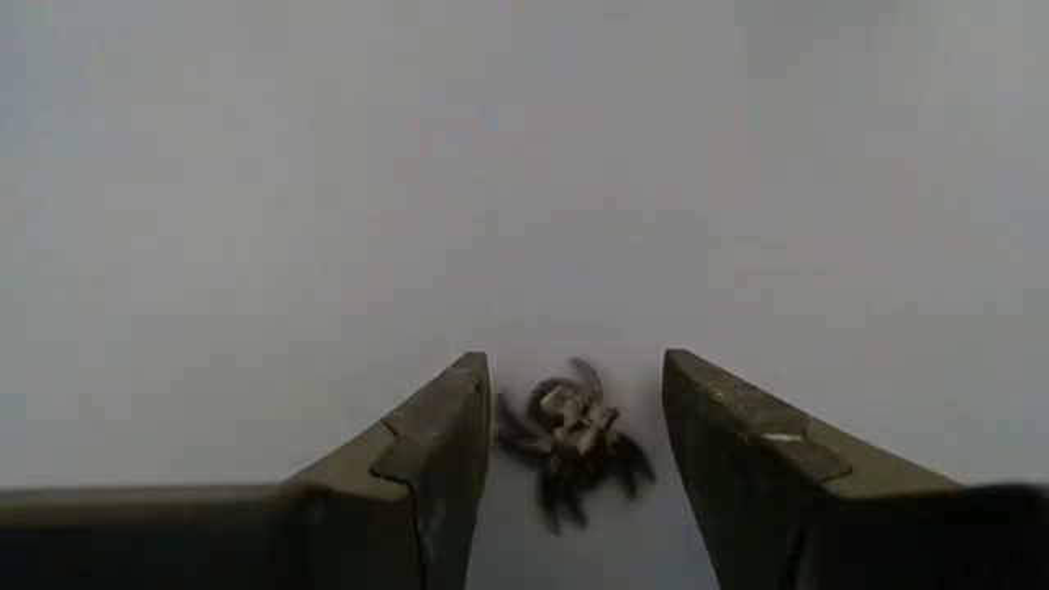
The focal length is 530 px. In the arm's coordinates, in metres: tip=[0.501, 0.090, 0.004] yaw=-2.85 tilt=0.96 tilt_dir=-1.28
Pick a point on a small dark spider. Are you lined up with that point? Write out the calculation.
Small dark spider: at (569, 440)
Where the gripper would land if lowered straight down: (575, 389)
Offset right in the image ≈ -0.001 m
Offset up in the image ≈ -0.011 m
Image right, in the arm's axes = (cos(yaw), sin(yaw)) = (cos(-2.85), sin(-2.85)) = (-0.958, -0.287)
Image up, in the arm's axes = (-sin(yaw), cos(yaw)) = (0.287, -0.958)
Move = offset right × image right + offset up × image up = -0.001 × (-0.958, -0.287) + (-0.011) × (0.287, -0.958) = (-0.002, 0.011) m
Goal = tip + move = (0.501, 0.090) + (-0.002, 0.011) = (0.499, 0.101) m
Length of the move = √((-0.002)² + 0.011²) = 0.011 m
Lined up (within 0.02 m)? 0.011 < 0.02, so yes
